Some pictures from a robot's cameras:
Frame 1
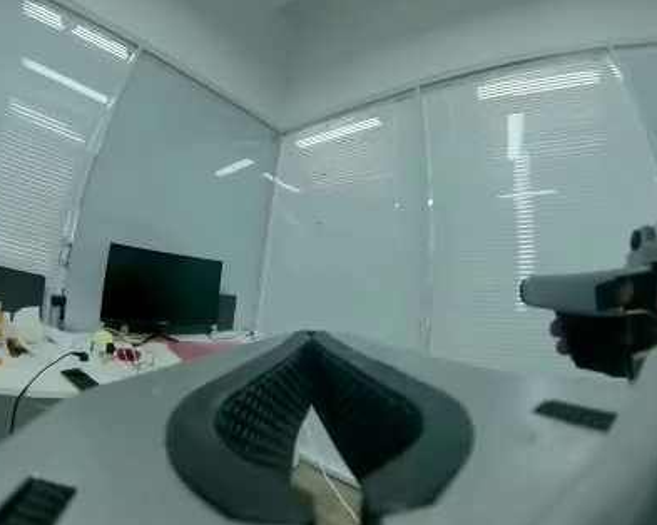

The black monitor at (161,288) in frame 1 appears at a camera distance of 1.139 m.
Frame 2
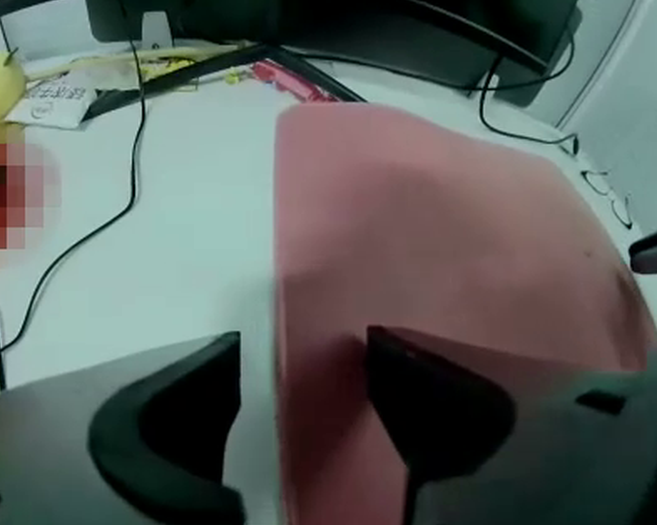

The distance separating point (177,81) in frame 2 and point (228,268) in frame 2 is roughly 0.204 m.
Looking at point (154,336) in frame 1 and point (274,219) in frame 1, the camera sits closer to point (154,336) in frame 1.
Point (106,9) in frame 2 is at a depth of 0.136 m.
